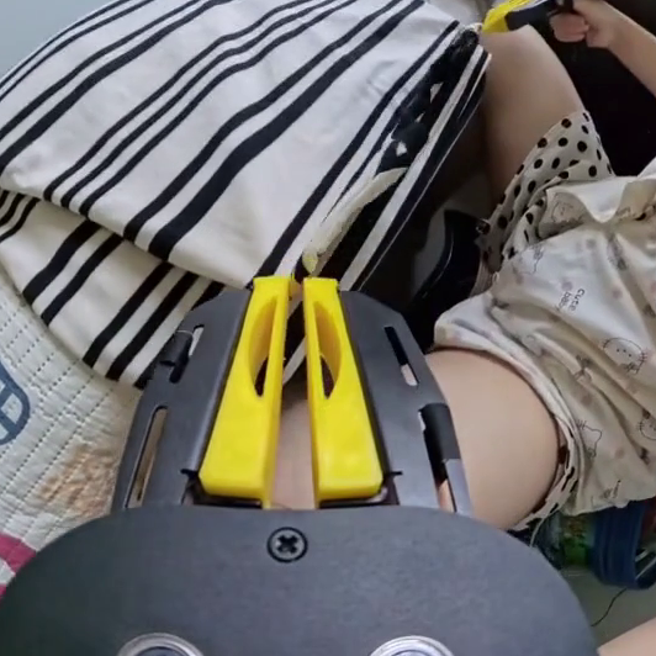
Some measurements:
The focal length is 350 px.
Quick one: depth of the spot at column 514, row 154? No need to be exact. 20 inches.
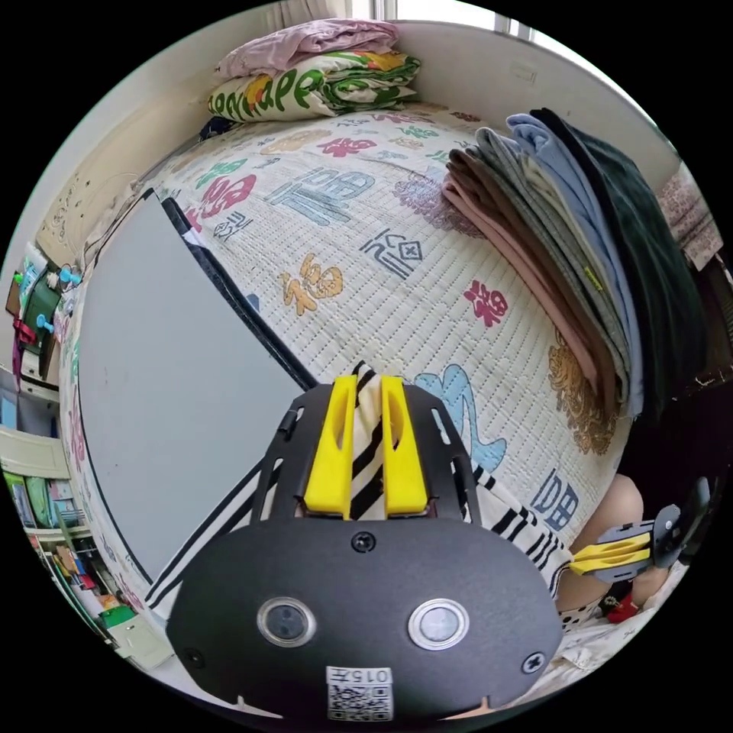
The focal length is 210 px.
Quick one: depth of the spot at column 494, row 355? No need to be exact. 6 inches.
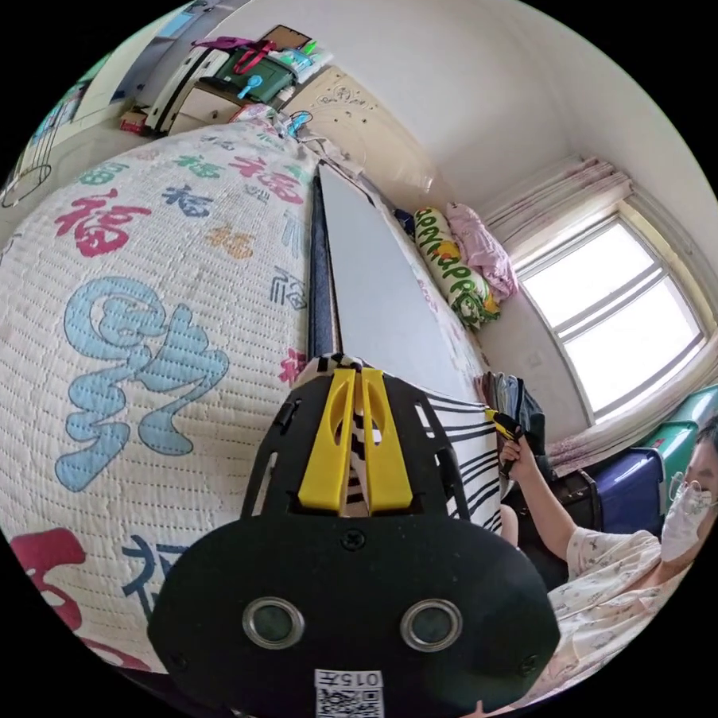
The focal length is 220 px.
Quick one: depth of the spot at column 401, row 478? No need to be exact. 3 inches.
